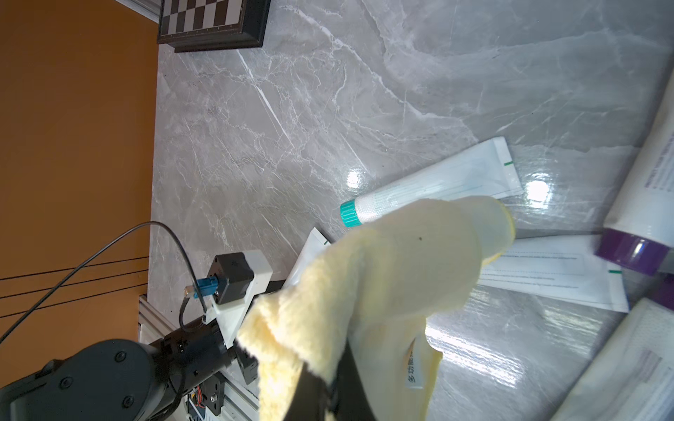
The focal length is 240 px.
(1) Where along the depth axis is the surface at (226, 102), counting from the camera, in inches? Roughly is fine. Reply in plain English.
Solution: Seen from the camera, the surface at (226, 102) lies at a depth of 17 inches.
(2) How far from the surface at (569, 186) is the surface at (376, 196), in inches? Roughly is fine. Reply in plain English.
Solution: The actual distance between the surface at (376, 196) and the surface at (569, 186) is close to 6 inches.
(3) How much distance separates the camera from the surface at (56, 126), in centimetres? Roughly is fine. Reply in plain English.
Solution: The surface at (56, 126) has a depth from the camera of 51 centimetres.
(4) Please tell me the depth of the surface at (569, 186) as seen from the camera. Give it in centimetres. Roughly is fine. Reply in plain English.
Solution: From the lens, the surface at (569, 186) is about 18 centimetres away.
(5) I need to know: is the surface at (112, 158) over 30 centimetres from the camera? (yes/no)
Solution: yes
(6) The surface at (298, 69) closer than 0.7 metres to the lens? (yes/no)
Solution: yes
